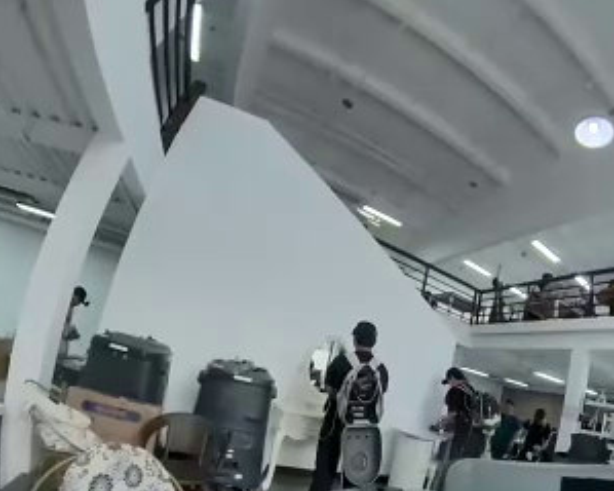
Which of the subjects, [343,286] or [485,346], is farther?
[485,346]

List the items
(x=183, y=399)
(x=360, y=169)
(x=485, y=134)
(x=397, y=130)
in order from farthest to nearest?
(x=360, y=169) → (x=397, y=130) → (x=485, y=134) → (x=183, y=399)

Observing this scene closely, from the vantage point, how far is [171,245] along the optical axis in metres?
2.978

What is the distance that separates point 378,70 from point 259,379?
5601mm

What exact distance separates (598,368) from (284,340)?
667.7cm

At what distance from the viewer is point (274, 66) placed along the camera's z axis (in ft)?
19.840

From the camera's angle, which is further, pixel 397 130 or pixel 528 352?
pixel 397 130

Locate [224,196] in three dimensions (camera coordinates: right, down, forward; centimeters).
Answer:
(-82.6, -51.0, 328.0)

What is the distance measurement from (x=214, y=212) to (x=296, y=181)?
0.958m

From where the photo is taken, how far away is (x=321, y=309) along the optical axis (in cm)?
323.4

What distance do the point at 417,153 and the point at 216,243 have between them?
17.430 ft

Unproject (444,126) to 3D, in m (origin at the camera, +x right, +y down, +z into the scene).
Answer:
(2.585, -2.484, 5.902)

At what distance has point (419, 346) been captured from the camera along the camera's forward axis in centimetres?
349.6

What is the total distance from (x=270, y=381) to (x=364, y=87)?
5.423m

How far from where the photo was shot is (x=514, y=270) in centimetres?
790.9

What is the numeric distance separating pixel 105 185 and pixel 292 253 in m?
1.805

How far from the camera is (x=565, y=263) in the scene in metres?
6.700

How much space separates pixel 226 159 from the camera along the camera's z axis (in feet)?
11.178

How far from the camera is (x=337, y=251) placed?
349.6 cm

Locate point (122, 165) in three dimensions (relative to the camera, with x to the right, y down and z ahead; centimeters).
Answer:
(-135.0, -63.7, 227.8)

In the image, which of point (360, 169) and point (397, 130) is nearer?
point (397, 130)

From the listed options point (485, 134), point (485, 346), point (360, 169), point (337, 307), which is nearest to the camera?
point (337, 307)

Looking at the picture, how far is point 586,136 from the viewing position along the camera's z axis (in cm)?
325.3
